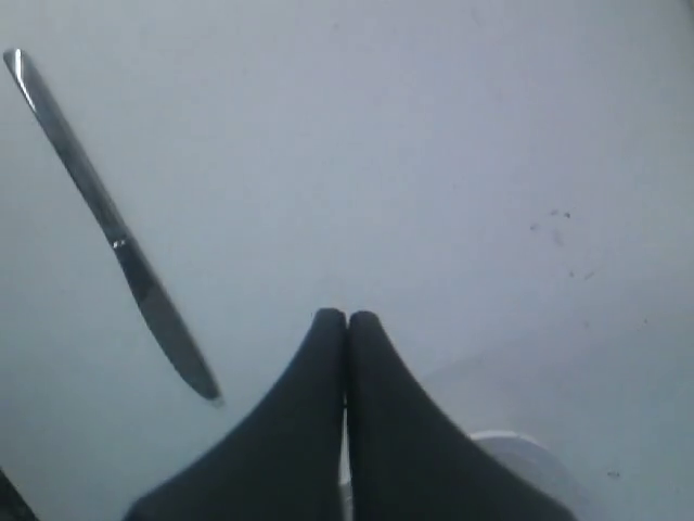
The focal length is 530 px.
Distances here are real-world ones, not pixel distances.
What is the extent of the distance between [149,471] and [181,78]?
0.222m

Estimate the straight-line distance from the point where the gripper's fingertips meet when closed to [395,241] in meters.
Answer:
0.181

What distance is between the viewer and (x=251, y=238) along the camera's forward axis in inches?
11.64

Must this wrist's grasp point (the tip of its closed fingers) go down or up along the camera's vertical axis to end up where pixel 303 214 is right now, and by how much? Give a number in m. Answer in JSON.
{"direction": "up", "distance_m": 0.044}

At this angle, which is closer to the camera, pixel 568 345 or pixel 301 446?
pixel 301 446

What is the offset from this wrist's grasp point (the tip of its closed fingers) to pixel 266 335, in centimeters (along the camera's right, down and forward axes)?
(-4.4, 2.4, 18.2)

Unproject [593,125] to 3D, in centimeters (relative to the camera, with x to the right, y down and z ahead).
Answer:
(13.4, -6.0, 29.1)

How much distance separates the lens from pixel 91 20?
285mm

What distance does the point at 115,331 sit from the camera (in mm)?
301

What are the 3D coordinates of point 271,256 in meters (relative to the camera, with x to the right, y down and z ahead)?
(-0.041, 0.011, 0.297)

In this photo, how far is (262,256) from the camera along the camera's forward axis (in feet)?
0.974

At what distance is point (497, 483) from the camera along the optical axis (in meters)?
0.067

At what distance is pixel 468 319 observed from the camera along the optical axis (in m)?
0.302

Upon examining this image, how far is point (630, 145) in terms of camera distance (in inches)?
11.50

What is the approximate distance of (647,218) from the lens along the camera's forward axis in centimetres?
29.6

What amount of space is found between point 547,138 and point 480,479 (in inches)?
10.08

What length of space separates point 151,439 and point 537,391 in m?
0.222

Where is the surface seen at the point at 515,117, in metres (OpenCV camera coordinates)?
(0.092, -0.064, 0.290)

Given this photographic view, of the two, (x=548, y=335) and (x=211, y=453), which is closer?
(x=211, y=453)

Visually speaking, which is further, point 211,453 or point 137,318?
point 137,318

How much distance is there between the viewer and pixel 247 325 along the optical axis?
301mm

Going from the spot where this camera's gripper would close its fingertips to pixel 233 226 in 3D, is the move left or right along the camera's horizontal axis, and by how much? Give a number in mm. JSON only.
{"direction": "left", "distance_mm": 61}

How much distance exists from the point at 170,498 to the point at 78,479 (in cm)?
30.4

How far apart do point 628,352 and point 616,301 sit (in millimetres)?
31

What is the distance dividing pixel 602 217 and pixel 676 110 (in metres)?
0.068
